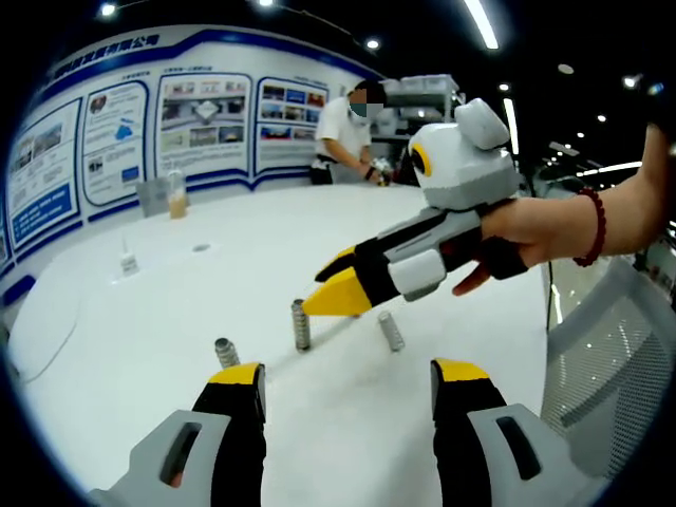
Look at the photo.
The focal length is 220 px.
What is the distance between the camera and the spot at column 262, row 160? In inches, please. Maybe 82.3 in.
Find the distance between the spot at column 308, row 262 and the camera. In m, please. 0.384 m or so.
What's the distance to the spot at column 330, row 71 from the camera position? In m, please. Close to 2.112 m.
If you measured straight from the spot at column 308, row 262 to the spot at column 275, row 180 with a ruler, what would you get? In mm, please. It's about 2222 mm.
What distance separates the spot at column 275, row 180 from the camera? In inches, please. Around 90.6 in.
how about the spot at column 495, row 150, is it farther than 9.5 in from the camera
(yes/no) No
